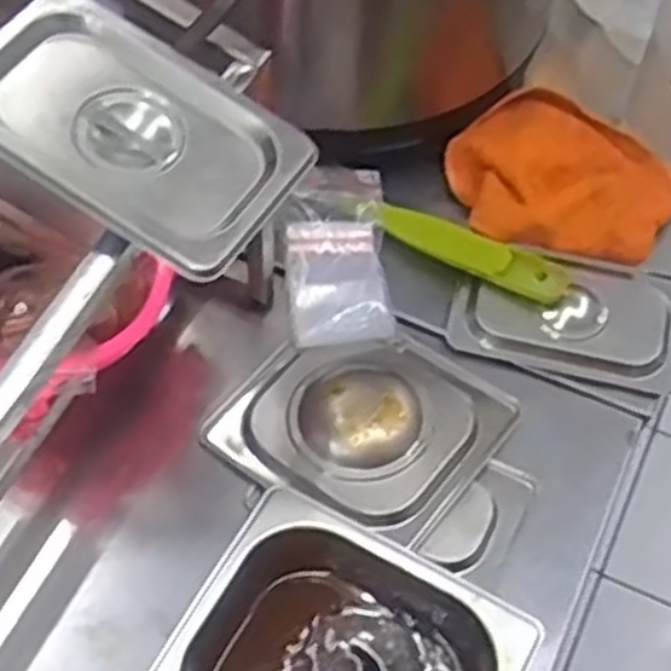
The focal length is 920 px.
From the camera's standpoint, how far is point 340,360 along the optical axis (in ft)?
2.273

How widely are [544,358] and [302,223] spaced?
0.211 m

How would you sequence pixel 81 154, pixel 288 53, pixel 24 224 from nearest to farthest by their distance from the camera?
pixel 81 154 < pixel 24 224 < pixel 288 53

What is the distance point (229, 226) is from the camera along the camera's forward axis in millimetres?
461

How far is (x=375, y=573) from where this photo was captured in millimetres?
519

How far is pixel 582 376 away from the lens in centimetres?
69.7

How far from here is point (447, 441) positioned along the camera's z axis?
0.644m

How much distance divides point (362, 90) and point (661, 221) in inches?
10.33

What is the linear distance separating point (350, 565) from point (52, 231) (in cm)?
28.1

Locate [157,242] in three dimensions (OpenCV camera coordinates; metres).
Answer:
(-0.086, -0.043, 0.445)

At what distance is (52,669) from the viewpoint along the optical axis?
0.558m

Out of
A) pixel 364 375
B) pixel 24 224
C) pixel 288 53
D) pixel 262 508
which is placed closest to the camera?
pixel 262 508

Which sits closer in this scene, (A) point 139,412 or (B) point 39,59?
(B) point 39,59

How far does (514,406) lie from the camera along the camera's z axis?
0.670m

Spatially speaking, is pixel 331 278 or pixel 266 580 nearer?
pixel 266 580

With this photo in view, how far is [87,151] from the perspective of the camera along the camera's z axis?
0.475m

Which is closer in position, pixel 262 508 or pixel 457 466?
pixel 262 508

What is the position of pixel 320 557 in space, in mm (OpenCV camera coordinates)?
(-9, 130, 526)

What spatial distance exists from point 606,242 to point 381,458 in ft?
0.832

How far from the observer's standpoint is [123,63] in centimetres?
50.2

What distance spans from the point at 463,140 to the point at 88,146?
0.403 m

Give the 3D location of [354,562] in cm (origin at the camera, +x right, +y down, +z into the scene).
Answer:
(1.1, 13.2, 52.2)

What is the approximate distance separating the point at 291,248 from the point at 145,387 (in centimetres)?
15.9
